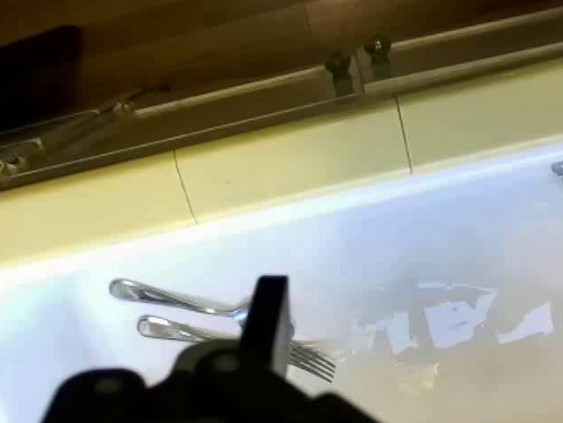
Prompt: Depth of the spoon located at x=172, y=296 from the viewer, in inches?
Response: roughly 26.3 inches

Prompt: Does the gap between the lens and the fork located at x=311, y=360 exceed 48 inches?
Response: no

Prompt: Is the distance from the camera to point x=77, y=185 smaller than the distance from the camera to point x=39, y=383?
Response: yes

